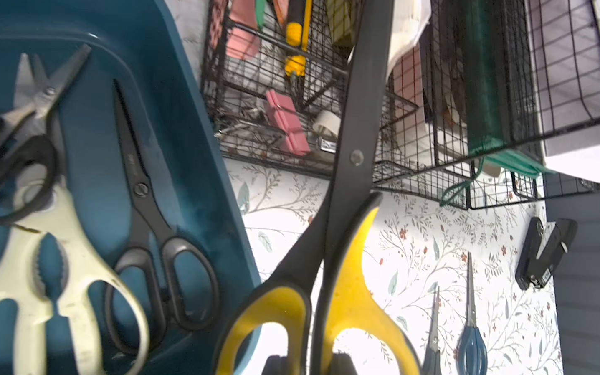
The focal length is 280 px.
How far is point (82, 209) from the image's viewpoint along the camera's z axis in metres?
0.18

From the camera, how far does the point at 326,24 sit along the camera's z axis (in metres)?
0.32

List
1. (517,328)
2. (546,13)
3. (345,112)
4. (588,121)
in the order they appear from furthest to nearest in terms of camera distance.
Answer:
1. (517,328)
2. (546,13)
3. (588,121)
4. (345,112)

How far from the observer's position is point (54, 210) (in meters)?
0.16

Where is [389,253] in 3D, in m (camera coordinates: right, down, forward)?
(0.105, 0.073, 0.322)

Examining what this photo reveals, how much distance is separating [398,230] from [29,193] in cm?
32.9

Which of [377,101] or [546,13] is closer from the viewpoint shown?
[377,101]

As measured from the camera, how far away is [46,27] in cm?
18.9

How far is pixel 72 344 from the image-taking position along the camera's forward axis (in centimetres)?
16.5

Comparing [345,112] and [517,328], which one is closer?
[345,112]

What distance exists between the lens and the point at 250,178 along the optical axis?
247 mm

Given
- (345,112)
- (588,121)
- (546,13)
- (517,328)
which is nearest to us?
(345,112)

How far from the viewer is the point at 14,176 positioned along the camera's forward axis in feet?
0.54

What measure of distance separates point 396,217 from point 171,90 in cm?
26.9

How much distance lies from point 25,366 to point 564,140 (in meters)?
0.37

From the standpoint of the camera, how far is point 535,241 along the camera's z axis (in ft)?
1.68

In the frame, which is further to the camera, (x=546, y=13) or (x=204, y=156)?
(x=546, y=13)

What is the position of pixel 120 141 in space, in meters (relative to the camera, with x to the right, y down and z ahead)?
(-0.123, -0.029, 0.197)

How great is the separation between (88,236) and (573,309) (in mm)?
836

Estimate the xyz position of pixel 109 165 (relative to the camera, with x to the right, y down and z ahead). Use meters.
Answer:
(-0.129, -0.013, 0.193)

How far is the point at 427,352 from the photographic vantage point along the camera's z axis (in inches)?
13.00

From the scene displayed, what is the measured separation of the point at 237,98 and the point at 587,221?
2.500ft

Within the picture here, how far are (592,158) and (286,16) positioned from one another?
27.4 centimetres
